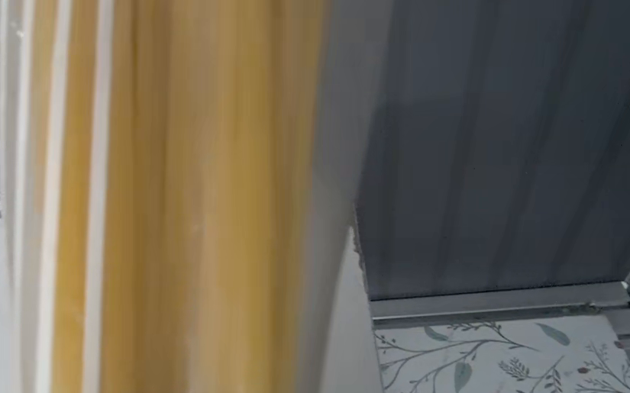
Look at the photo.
camera to the point at column 612, row 177 distance pls
53.0 cm
For this image, determine the depth of the point at column 409, row 280.
62.1 cm
How far is the point at column 605, row 355 beyond the point at column 411, row 134 as seen from the camera?
12.2 cm
Given 140 cm, is the point at column 575, row 267 nearer the camera than that? Answer yes or no.
yes
Tell me the distance from the camera to the point at column 439, row 191.
51.6 cm
What's the depth to the point at column 405, row 310?
62.6 cm
How far apart are the point at column 605, row 355 and the point at column 612, row 177 in real space, point to point?
16.6 cm
